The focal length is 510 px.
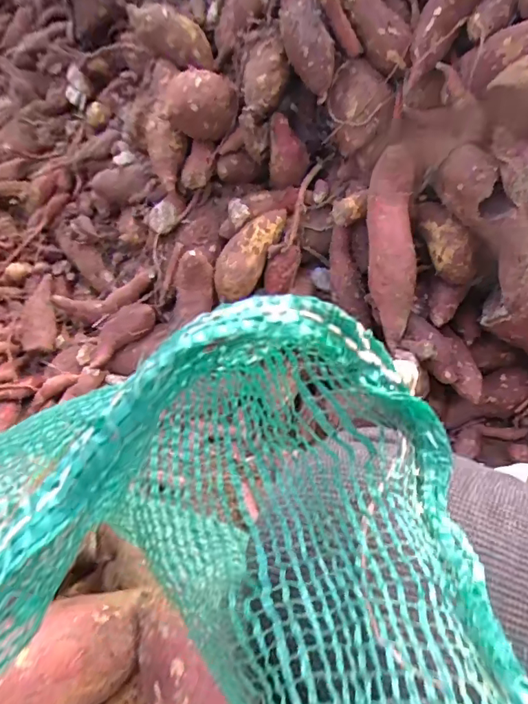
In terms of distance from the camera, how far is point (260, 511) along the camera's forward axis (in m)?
0.17

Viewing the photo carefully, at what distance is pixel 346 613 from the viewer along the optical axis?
0.13 metres

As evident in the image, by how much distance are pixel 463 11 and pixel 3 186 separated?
670 mm

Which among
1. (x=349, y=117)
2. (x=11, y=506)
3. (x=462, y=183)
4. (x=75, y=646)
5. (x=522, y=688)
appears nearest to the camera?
(x=522, y=688)

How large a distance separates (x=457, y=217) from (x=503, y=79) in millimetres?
135

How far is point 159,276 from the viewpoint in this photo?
25.46 inches

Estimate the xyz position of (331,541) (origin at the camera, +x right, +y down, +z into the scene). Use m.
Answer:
(0.020, 0.056, 0.146)

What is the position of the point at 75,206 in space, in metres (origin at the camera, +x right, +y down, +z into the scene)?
(-0.271, -0.207, 0.751)

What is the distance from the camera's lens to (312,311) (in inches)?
4.85

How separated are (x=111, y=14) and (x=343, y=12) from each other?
49.5cm

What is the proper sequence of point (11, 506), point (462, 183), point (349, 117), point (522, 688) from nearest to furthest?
point (522, 688) < point (11, 506) < point (462, 183) < point (349, 117)

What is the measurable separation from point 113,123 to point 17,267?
25.2 cm

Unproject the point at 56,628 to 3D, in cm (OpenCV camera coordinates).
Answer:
(-9.4, 12.5, 22.3)

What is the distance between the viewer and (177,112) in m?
0.56

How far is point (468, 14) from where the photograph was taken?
1.662ft

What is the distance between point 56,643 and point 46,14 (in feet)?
3.56

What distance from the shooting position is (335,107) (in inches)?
23.16

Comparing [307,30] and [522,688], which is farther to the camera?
[307,30]

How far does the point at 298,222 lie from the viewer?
615 millimetres

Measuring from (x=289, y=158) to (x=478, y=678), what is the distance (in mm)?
594

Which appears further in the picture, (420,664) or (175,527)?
(175,527)

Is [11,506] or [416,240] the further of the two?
[416,240]

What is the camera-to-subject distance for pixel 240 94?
0.59 m
